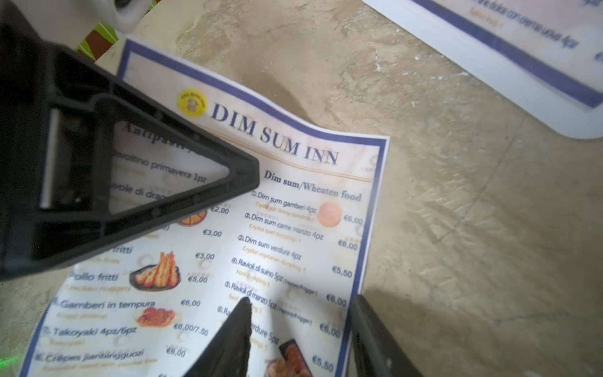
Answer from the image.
Q1. gripper has to go right for the menu seen at <143, 303>? Answer yes or no.
A1. No

Q2. How far does the menu seen at <143, 303> lie from the point of view of this shot in centimetres? Spell it out.
A2. Twelve centimetres

